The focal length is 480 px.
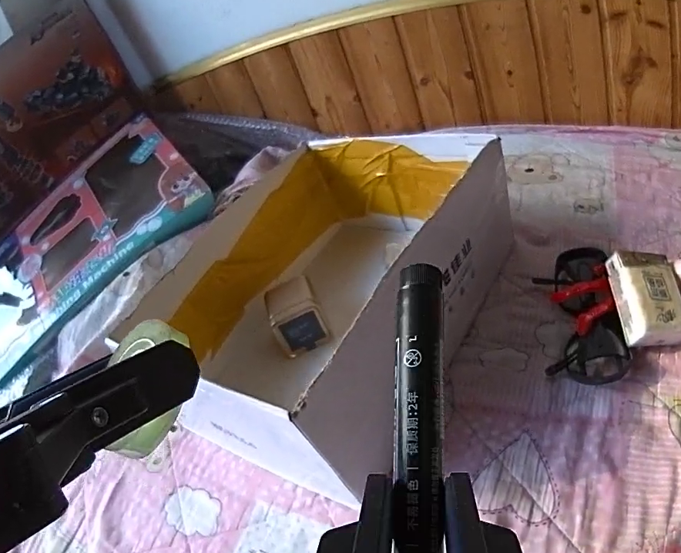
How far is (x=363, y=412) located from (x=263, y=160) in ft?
1.840

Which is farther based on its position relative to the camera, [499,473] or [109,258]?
[109,258]

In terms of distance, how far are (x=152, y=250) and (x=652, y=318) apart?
2.043 feet

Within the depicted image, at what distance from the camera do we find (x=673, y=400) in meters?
0.268

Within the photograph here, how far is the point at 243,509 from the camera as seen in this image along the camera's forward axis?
0.330 metres

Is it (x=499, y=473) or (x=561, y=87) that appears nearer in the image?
(x=499, y=473)

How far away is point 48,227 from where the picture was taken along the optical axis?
0.733 m

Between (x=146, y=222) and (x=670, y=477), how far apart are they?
2.304 ft

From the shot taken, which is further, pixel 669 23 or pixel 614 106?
pixel 614 106

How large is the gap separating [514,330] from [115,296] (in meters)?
0.526

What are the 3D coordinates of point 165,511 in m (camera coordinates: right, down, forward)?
(-0.159, 0.193, 0.354)

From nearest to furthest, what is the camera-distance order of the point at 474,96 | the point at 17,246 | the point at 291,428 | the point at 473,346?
the point at 291,428 < the point at 473,346 < the point at 474,96 < the point at 17,246

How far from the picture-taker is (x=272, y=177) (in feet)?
1.635

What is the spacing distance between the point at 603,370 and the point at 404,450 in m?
0.245

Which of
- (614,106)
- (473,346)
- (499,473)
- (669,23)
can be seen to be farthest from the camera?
(614,106)

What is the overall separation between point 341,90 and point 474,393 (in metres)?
0.555

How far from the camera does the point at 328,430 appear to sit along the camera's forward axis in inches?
9.78

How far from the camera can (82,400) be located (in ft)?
0.340

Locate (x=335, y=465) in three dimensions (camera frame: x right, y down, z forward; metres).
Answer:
(-0.005, 0.107, 0.257)

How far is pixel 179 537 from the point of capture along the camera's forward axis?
0.328m

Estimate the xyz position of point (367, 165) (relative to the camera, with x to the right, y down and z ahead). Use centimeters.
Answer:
(2.7, -12.0, 50.2)

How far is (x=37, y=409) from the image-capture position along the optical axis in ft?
0.297

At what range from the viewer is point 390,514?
9.8 centimetres
